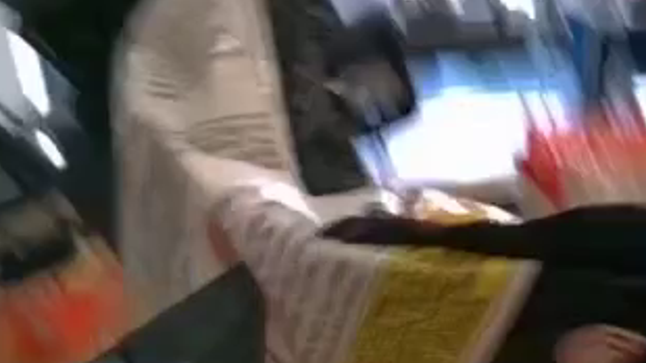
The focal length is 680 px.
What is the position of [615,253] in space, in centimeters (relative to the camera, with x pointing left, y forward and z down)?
(-3.6, 8.1, 0.9)

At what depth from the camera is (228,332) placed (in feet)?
0.268

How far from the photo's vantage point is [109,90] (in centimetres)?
24.4

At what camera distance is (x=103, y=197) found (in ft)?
0.786

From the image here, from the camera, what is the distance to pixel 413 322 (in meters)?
0.095

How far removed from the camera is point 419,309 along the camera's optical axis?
0.094 m

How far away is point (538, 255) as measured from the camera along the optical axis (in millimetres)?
85

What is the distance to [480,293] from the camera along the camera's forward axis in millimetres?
89

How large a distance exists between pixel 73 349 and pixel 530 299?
506 millimetres

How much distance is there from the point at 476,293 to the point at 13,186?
2.022 ft

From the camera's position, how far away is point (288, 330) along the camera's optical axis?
0.353ft

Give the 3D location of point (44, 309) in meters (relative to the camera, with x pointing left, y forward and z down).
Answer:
(0.213, 0.536, 0.099)

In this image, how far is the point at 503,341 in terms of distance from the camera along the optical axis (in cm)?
8.9

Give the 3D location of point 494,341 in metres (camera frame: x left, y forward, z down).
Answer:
(-0.023, 0.090, 0.021)
